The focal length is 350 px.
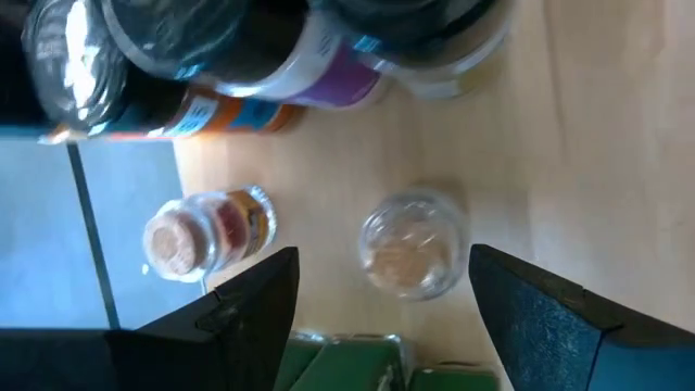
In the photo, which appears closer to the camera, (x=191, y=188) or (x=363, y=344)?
(x=363, y=344)

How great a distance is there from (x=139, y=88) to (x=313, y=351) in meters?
0.146

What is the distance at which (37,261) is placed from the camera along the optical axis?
1723mm

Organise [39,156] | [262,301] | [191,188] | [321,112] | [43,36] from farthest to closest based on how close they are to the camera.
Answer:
[39,156], [191,188], [321,112], [43,36], [262,301]

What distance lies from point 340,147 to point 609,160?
13.8 centimetres

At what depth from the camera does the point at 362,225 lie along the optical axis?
0.184m

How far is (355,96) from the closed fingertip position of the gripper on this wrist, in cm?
6.8

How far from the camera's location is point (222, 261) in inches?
6.45

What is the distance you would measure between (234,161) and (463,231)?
132 mm

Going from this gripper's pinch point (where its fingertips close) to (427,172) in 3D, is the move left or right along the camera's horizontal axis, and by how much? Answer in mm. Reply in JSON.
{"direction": "right", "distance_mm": 27}

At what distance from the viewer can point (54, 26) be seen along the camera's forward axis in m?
0.090

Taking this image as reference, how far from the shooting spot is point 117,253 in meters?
1.494

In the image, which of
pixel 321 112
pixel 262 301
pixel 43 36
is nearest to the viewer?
pixel 262 301

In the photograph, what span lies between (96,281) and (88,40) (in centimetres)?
190.0

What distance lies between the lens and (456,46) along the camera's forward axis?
0.225 feet

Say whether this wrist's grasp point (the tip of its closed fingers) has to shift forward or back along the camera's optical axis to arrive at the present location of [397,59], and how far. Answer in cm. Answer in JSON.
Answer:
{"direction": "back", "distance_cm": 3.7}

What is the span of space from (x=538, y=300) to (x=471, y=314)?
10.8 centimetres

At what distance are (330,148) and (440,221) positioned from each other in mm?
66

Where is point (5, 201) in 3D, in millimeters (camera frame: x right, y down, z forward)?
(-1707, 15, 1728)

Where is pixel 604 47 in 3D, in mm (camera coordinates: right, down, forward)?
(126, -75, 172)

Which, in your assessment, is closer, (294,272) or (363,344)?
(294,272)

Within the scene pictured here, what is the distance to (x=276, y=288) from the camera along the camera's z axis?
0.266ft

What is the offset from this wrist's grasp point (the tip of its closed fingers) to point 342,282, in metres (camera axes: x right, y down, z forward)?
(-0.014, 0.027, 0.084)

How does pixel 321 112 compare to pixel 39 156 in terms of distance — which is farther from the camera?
pixel 39 156

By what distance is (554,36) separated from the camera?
7.03 inches

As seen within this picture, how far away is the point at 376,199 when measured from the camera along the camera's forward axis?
17.9cm

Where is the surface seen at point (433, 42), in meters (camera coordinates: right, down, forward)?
(0.016, -0.029, 0.065)
